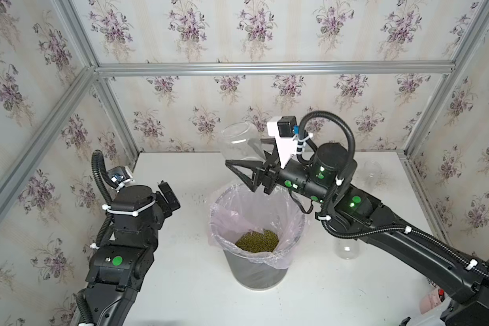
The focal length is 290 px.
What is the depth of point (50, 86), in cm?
78.1
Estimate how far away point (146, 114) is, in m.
1.123
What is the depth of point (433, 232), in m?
1.010
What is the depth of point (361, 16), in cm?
88.3
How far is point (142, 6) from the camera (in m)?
0.842
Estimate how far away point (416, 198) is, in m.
1.100
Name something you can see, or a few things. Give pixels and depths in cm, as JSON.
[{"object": "green mung beans pile", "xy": [264, 240], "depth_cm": 92.5}]
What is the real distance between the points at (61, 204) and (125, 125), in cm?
42.5
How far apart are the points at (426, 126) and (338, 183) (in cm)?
89.8
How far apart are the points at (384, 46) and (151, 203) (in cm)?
88.6
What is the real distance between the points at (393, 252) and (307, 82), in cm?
74.1
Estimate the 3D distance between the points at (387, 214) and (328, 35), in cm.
67.8
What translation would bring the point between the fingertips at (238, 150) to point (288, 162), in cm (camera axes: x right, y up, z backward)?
10.0, -2.8, 4.4
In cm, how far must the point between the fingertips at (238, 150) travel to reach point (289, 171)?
12.2
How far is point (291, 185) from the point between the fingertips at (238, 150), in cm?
13.5
